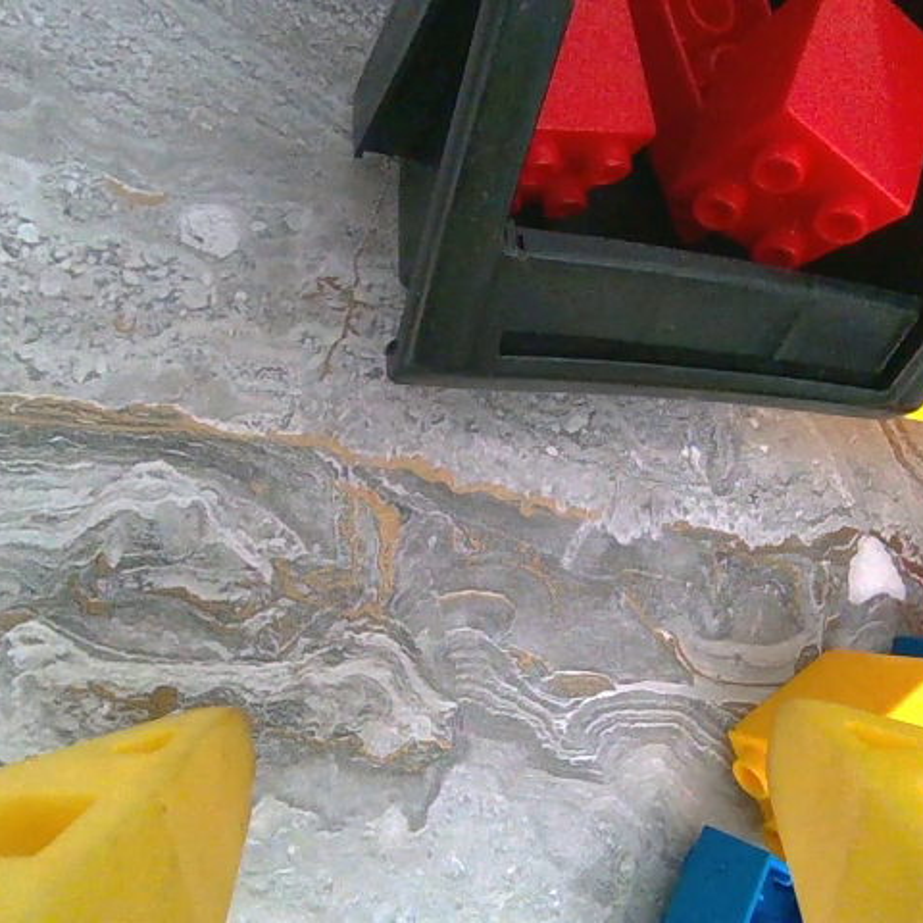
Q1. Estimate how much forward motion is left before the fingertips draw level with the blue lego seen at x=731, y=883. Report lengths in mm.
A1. ~29 mm

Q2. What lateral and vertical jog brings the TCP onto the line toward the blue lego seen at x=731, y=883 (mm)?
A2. right 45 mm, down 67 mm

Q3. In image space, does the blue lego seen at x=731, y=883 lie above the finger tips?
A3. no

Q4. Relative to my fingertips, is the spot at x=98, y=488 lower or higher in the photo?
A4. higher

